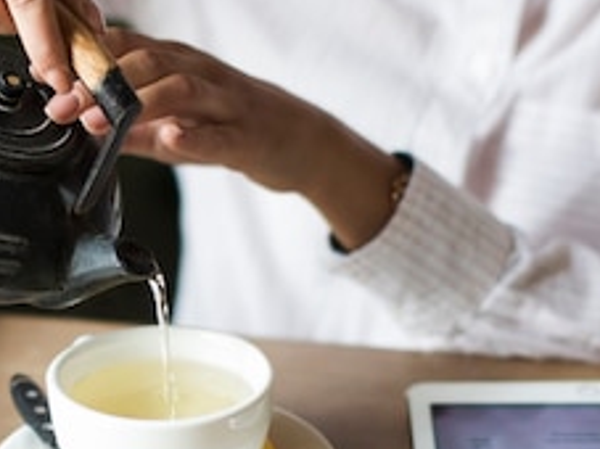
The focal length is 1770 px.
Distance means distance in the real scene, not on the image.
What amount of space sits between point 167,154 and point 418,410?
0.22 meters

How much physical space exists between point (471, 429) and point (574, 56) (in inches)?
17.5

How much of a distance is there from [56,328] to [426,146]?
379 millimetres

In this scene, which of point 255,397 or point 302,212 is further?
point 302,212

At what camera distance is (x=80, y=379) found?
0.98 meters

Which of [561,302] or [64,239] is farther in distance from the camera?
[561,302]

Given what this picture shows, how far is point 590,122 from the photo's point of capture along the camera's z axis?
1.40m

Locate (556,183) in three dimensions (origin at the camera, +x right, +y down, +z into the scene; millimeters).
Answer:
(201, -32, 1400)

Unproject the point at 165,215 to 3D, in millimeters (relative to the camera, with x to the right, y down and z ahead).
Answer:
(-139, -10, 1826)

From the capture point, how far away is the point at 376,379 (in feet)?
3.66

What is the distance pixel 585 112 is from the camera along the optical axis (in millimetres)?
1406

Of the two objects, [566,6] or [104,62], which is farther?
[566,6]

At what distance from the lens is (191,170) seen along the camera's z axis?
1510 mm

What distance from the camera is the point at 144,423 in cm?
88

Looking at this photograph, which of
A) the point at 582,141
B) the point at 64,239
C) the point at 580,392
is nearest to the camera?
the point at 64,239

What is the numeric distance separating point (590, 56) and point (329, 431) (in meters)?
0.48

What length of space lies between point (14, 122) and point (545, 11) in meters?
0.65

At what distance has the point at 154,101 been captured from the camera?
104cm

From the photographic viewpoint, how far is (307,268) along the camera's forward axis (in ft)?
4.73

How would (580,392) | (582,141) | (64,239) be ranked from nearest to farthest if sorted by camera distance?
(64,239) → (580,392) → (582,141)

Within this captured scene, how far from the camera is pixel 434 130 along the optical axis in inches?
55.0

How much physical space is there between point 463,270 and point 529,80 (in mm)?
252

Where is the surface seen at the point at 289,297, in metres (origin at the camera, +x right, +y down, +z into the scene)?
(-0.01, 0.06, 1.47)
